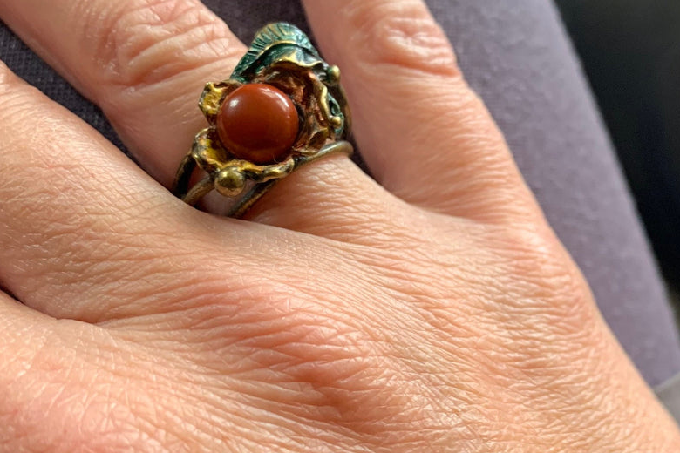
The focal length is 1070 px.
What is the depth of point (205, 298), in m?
0.143
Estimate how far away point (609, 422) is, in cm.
16.8
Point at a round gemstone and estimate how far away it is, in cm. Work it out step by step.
Position in the image: (258, 123)
Edges: (221, 108), (295, 138)
Span in pixels = √((295 − 221)² + (138 − 108)²) = 80 px
Physical span ≈ 1.1 cm
Depth = focal length × physical span / span in pixels = 1070 × 1.1 / 80 = 14.7 cm
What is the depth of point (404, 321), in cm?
15.4
